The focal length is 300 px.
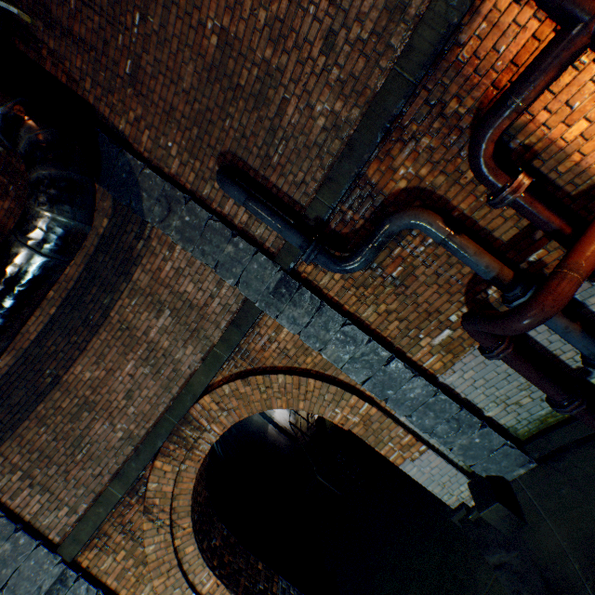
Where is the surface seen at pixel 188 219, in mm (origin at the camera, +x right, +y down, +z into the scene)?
(-1503, -1068, 4094)

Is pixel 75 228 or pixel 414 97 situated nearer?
pixel 414 97

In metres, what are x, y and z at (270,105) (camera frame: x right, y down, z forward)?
(-0.31, -2.17, 3.36)

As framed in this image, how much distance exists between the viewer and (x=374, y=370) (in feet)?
13.5

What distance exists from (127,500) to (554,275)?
20.8 feet

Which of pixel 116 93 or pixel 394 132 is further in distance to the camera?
pixel 116 93

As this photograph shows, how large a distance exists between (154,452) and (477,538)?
16.2ft

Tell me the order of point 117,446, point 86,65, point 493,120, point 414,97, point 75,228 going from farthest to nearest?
point 117,446 → point 86,65 → point 75,228 → point 414,97 → point 493,120

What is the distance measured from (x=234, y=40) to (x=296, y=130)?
3.56ft

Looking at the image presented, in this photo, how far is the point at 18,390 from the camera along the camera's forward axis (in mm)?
4824

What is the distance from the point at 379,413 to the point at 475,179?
3262 millimetres

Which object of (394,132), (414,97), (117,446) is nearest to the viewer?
(414,97)

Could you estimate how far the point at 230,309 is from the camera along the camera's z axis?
4.57 meters

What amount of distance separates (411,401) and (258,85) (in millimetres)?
4374

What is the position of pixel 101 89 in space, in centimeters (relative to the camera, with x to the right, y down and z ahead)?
(-262, -278, 398)

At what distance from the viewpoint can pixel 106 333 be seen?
16.0ft

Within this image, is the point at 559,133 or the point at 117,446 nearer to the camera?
the point at 559,133

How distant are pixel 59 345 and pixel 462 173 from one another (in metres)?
6.22

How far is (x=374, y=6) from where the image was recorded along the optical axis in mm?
2555

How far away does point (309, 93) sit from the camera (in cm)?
315

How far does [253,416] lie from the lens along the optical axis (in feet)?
39.1

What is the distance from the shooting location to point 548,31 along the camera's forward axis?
7.22 ft

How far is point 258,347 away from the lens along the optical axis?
4.63 metres
